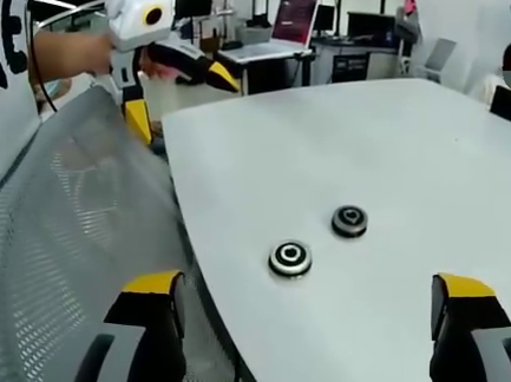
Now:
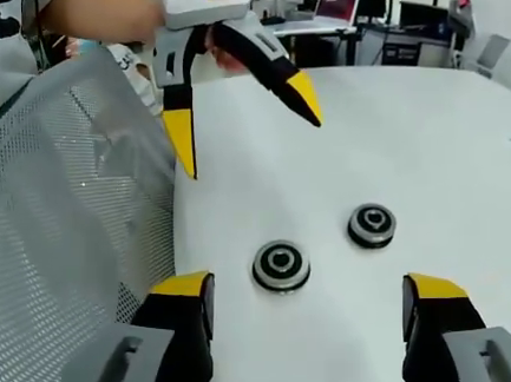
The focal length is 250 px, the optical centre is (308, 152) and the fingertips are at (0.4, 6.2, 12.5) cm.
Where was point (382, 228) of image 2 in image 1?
[358, 221]
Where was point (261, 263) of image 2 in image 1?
[276, 256]
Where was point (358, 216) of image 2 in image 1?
[338, 215]
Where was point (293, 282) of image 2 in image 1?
[301, 268]
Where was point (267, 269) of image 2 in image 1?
[281, 260]
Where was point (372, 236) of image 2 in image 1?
[351, 228]
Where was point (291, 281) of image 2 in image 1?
[300, 267]
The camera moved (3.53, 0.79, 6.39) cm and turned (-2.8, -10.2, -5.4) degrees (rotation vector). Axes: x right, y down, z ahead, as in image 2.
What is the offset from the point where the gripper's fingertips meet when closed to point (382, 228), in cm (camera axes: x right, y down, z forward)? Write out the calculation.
Match in image 1: (358, 221)
Lens distortion: too large to triangulate
Depth by eye ≈ 20.2 cm
Right of the camera ≈ 6.4 cm
Down from the camera ≈ 6.5 cm
From the fingertips = (right, down, depth) - fingertips = (6.4, 6.5, 20.2) - (0.4, 6.2, 12.5) = (6.0, 0.3, 7.7) cm
Between the fingers? no
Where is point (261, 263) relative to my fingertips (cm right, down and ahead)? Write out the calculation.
Match in image 1: (276, 256)
Lens distortion: significant, but it mostly cancels in the depth
With the camera's turn undone = (276, 256) rotated by (2.8, 10.2, 5.4) degrees = (312, 240)
Parallax in x = 312 - 261 = 51 px
Pixels from centre = 312 - 308 = 4 px
Depth = (focal length * move right - pixels from centre * move ahead) / parallax = (250 * 3.53 - 4 * 6.39) / 51 = (882.5 - 25.56) / 51 = 856.94 / 51 = 16.8 cm
Right of the camera ≈ -3.5 cm
Down from the camera ≈ 8.1 cm
From the fingertips = (right, down, depth) - fingertips = (-3.5, 8.1, 16.8) - (0.4, 6.2, 12.5) = (-3.9, 1.9, 4.3) cm
Between the fingers? no
